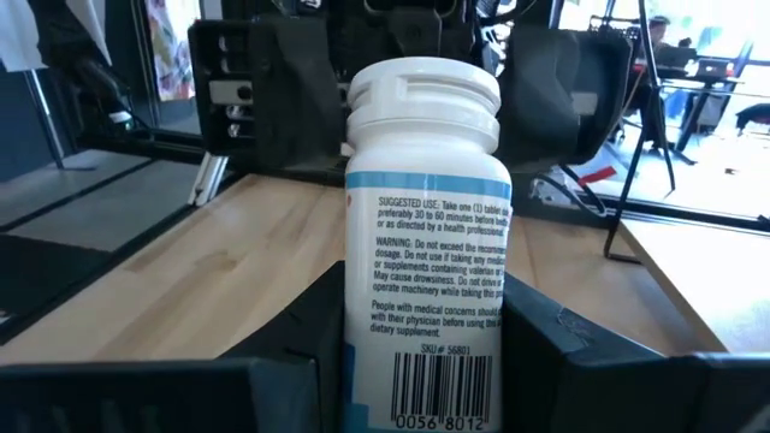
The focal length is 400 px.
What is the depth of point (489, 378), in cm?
7.3
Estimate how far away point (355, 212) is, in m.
0.079
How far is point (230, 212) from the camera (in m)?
0.449
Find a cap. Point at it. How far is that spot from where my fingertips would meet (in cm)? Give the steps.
Where the fingertips would meet: pixel (423, 284), depth ≈ 10.9 cm
Cap: pixel (424, 94), depth ≈ 7.8 cm
Ahead = object depth - fingertip depth = 7.8 - 10.9 = -3.1 cm
Right of the fingertips ≈ -0.3 cm
Down from the fingertips ≈ -4.3 cm
Distance = √(ahead² + right² + down²) = √((-3.1)² + (-0.3)² + (-4.3)²) = 5.3 cm
